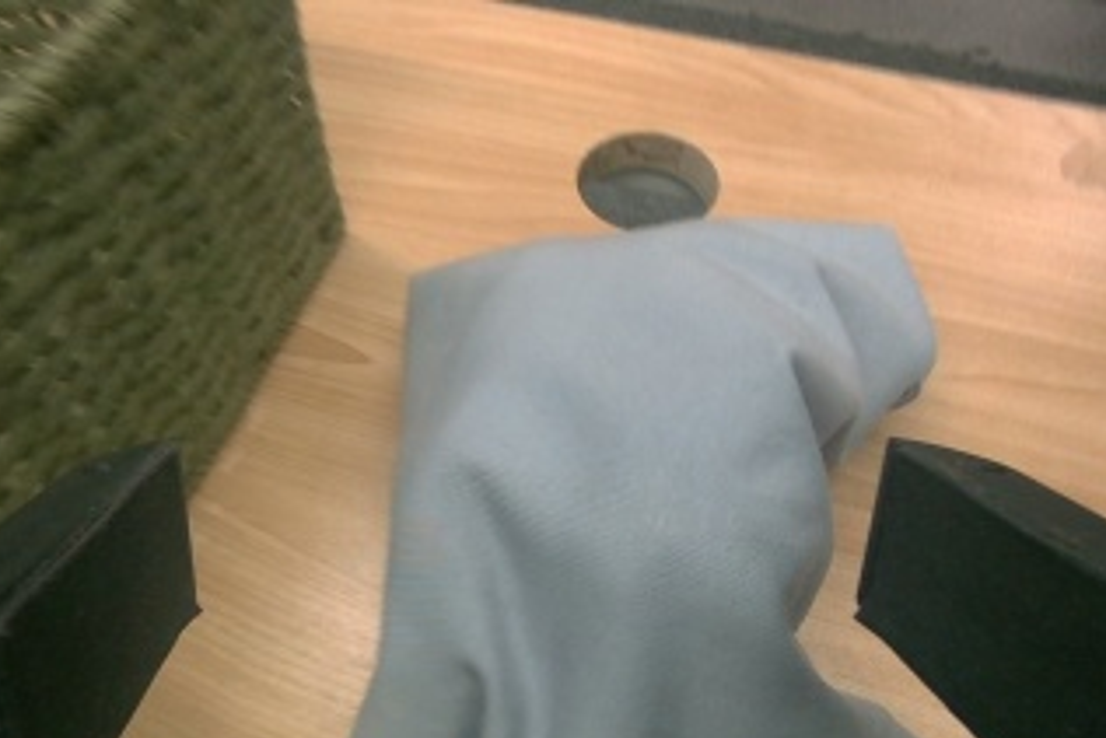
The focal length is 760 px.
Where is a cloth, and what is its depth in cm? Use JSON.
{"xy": [631, 526], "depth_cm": 11.5}
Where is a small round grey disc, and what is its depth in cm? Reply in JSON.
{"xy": [649, 176], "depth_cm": 27.3}
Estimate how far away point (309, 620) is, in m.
0.202
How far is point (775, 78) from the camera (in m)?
0.293
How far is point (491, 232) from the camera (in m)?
0.263
